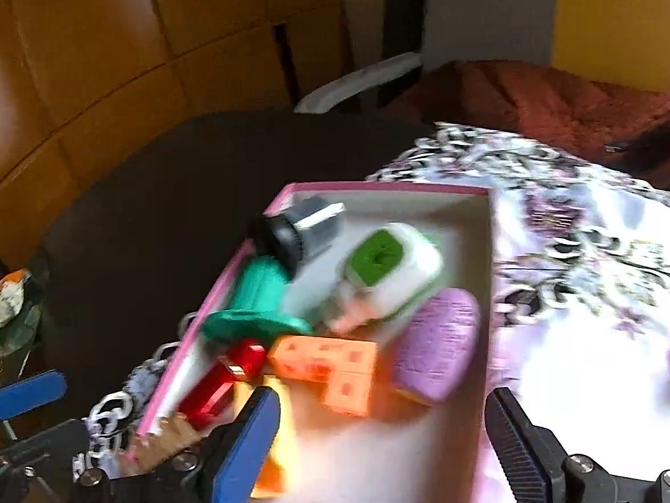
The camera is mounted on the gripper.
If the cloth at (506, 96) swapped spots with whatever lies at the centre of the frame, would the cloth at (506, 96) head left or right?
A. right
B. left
B. left
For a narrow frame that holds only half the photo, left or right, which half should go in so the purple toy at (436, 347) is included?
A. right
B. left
A. right
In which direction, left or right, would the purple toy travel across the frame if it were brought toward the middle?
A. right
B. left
B. left
